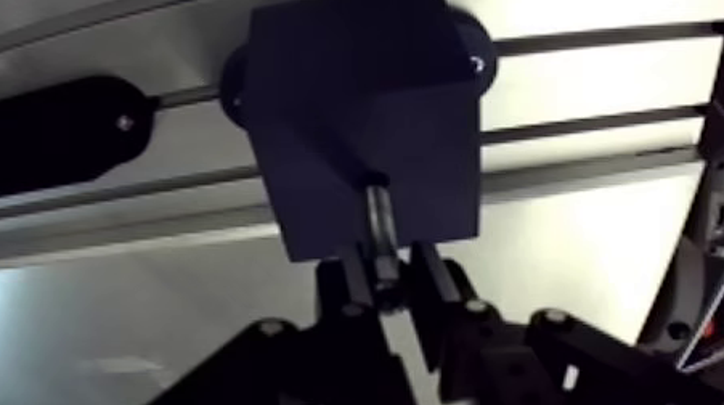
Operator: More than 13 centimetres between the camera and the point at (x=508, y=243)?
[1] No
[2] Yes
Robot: 2
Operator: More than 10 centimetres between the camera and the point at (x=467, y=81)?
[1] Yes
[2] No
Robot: 1
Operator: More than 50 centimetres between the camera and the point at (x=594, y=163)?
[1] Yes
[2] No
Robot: 2
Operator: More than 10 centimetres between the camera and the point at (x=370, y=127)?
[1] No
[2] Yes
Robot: 2
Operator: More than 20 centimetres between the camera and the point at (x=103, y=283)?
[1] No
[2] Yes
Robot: 2
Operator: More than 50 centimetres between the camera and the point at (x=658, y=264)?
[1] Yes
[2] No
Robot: 2
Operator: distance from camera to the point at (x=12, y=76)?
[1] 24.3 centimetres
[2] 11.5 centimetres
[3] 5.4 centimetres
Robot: 1
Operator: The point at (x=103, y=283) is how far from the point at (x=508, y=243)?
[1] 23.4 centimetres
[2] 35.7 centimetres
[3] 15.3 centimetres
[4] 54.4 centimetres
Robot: 1
